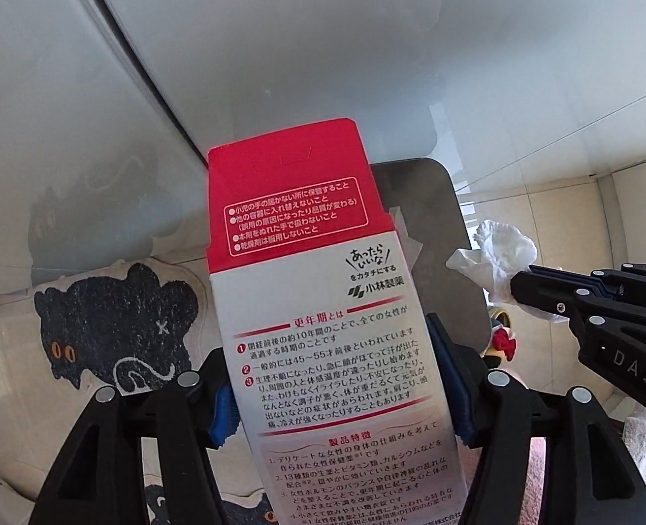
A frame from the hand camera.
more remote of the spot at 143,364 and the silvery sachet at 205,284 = No silvery sachet visible.
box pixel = 324,319
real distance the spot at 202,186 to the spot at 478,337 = 27.8 cm.
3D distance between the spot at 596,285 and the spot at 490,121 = 15.4 cm.
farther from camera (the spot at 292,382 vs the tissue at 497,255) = The tissue at 497,255.
